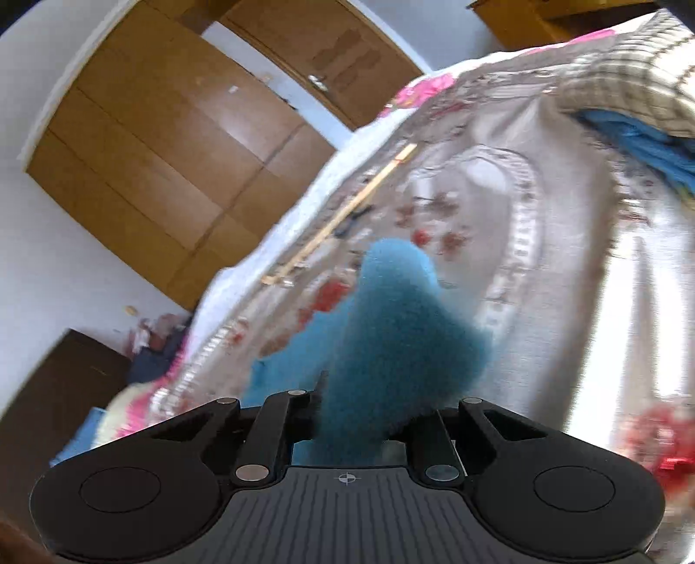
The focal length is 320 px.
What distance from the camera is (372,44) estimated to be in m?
2.191

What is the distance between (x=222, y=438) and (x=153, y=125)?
2495mm

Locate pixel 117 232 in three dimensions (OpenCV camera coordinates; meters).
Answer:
(-1.783, -0.528, 1.997)

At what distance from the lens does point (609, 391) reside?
0.114m

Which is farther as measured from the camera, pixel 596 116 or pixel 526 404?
pixel 596 116

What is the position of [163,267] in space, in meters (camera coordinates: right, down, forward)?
(-1.427, -0.257, 2.201)

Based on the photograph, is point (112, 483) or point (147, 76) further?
point (147, 76)

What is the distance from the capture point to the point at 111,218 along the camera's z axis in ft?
6.372

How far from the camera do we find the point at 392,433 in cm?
8.3

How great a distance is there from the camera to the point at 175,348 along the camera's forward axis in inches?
47.62

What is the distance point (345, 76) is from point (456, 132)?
2.496m

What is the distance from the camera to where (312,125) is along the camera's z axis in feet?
6.585

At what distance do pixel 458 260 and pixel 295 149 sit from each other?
2.095m

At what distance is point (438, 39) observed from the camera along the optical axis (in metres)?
1.880

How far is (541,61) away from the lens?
0.412 m

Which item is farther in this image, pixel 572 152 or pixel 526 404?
pixel 572 152

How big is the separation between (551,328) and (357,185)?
0.593 meters
